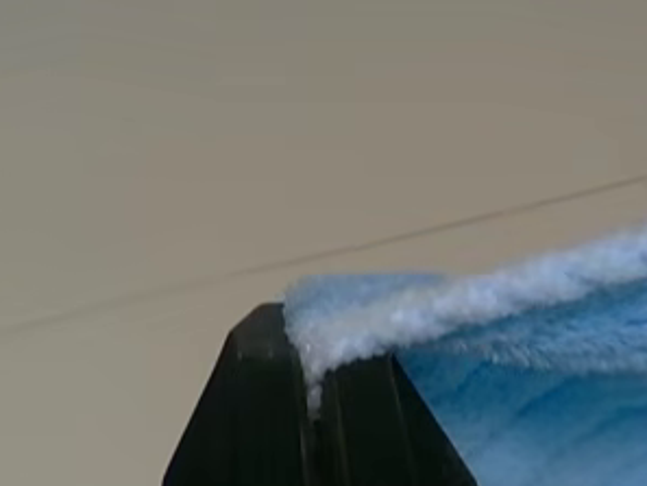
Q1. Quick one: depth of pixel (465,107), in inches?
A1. It's roughly 18.4 inches from the lens.

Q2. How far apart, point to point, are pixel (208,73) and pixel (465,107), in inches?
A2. roughly 6.5 inches

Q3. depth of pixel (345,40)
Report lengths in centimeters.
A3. Estimated at 54.0 centimeters.

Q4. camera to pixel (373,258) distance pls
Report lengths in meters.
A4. The depth is 0.390 meters.

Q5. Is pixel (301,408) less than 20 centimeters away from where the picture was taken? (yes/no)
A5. yes

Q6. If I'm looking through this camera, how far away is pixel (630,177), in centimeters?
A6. Its depth is about 40.9 centimeters.

